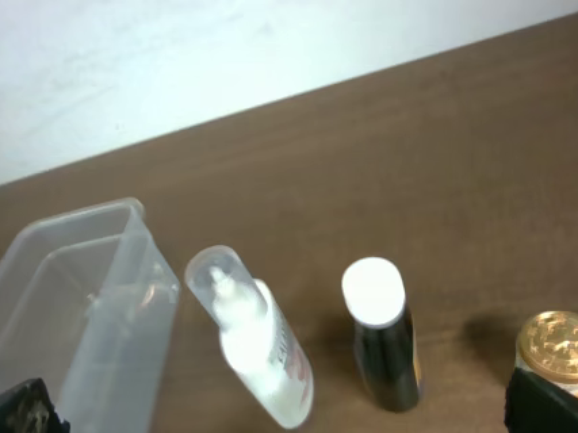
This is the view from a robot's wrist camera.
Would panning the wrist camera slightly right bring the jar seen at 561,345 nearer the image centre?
yes
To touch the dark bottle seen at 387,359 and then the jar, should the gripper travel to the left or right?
right
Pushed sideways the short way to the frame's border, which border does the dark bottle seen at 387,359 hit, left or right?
right
